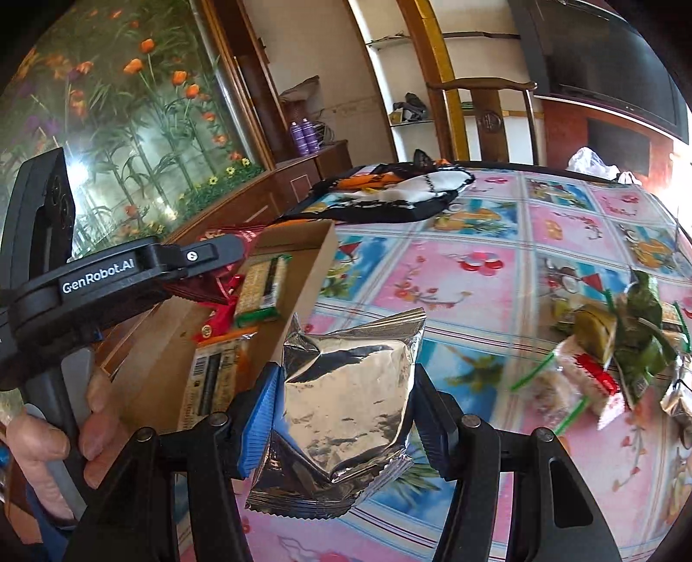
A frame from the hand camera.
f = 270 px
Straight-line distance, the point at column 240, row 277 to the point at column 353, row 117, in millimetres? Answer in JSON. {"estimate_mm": 1603}
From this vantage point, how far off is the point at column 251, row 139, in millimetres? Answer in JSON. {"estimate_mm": 1171}
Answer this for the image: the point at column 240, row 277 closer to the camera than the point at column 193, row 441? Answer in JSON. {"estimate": false}
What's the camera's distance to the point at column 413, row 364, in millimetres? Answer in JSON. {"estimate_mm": 105}
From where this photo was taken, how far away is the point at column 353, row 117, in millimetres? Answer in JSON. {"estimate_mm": 1428}
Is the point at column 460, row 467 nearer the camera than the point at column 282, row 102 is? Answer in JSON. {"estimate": true}
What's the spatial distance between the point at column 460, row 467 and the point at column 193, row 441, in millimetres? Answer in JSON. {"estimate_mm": 81}
